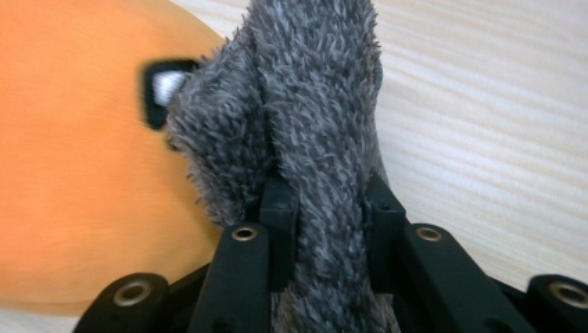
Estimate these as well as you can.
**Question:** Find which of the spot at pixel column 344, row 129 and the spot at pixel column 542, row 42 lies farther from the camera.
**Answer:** The spot at pixel column 542, row 42

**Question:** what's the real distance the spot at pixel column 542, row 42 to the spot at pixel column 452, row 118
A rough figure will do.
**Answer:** Approximately 9 cm

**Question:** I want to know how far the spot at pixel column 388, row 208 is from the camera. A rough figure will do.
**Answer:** Approximately 8 cm

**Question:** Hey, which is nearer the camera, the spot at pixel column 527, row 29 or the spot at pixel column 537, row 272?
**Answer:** The spot at pixel column 537, row 272

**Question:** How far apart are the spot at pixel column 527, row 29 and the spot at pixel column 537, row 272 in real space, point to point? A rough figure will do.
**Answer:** Approximately 16 cm

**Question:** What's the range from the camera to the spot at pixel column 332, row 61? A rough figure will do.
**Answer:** Approximately 8 cm

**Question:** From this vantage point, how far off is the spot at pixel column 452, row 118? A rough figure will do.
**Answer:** Approximately 18 cm

